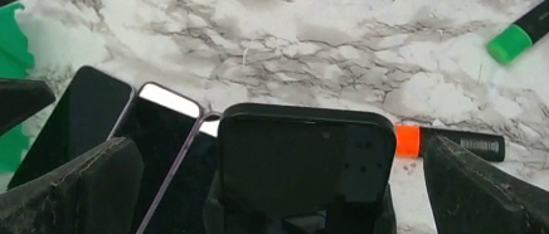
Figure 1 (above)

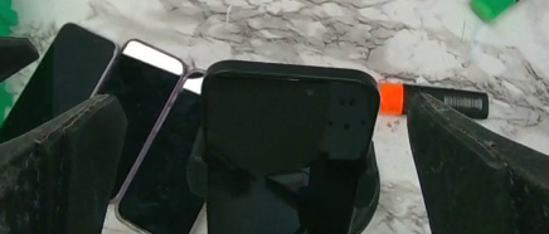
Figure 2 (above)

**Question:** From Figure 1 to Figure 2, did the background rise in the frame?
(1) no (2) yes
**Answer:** 2

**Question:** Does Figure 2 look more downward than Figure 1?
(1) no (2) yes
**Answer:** 2

